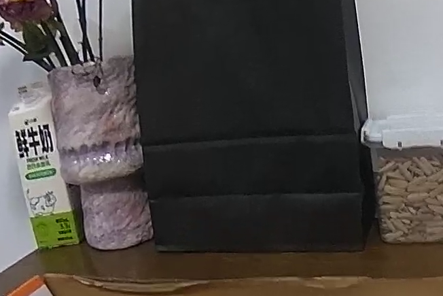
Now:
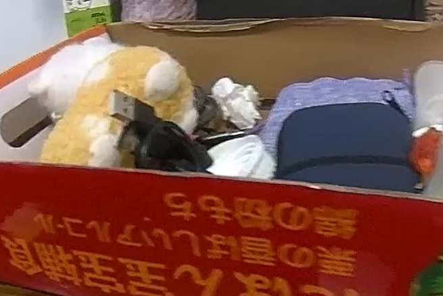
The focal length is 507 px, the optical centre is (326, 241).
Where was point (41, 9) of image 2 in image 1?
[12, 203]
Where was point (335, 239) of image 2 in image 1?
out of view
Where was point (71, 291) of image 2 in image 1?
out of view
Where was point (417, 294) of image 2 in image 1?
out of view
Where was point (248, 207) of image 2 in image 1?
out of view
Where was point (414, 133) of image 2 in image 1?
out of view
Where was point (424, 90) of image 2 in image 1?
out of view
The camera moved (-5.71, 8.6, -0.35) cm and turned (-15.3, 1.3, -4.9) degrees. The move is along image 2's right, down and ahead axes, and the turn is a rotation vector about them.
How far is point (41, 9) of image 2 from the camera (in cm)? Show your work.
Match in image 1: (12, 203)
Lens distortion: too large to triangulate
Depth by eye ≈ 70.0 cm
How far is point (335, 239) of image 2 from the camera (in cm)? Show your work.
Match in image 1: out of view, so can't triangulate
Depth by eye ≈ 14.7 cm
